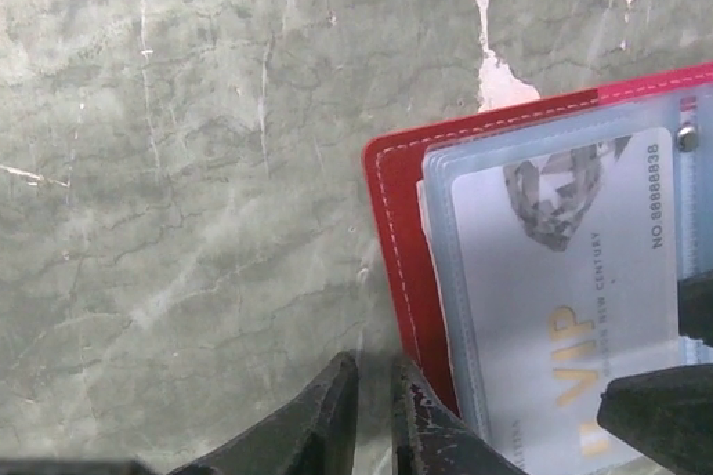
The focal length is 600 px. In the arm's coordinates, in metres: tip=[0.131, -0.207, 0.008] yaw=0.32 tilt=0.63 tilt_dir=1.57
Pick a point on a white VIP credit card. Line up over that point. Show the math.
White VIP credit card: at (564, 216)
Going straight down, the gripper lands at: (370, 359)
Offset right in the picture ≈ 0.042 m
Offset up in the picture ≈ 0.039 m
Picture right, in the arm's axes = (cos(yaw), sin(yaw)) = (cos(0.32), sin(0.32)) = (0.949, 0.315)
Picture up, in the arm's axes = (-sin(yaw), cos(yaw)) = (-0.315, 0.949)
Move = offset right * picture right + offset up * picture up = 0.042 * (0.949, 0.315) + 0.039 * (-0.315, 0.949) = (0.028, 0.050) m
Target = tip + move = (0.131, -0.207) + (0.028, 0.050) = (0.159, -0.157) m
Length of the move = sqrt(0.028^2 + 0.050^2) = 0.057 m
Lined up before moving (within 0.02 m)? 0.057 >= 0.02, so no
